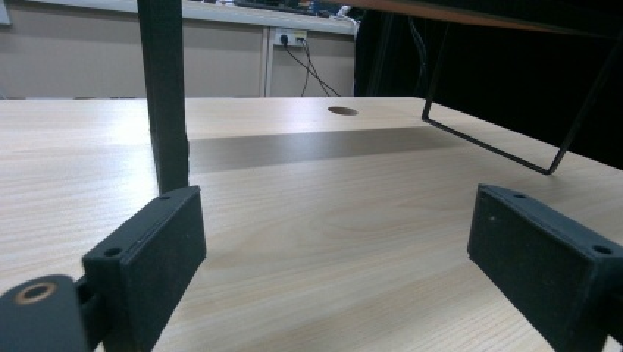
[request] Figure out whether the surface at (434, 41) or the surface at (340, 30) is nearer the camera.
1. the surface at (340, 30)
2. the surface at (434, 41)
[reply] 2
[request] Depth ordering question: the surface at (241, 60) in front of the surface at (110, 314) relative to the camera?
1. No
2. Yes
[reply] 1
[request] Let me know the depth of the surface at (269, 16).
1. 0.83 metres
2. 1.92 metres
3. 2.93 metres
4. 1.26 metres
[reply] 4
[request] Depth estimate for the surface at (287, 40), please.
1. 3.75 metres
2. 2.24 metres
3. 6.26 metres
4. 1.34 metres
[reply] 4
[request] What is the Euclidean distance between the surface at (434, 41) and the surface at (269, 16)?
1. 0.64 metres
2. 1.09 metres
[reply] 1
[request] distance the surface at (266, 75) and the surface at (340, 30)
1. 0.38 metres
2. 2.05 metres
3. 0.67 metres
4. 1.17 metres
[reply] 1
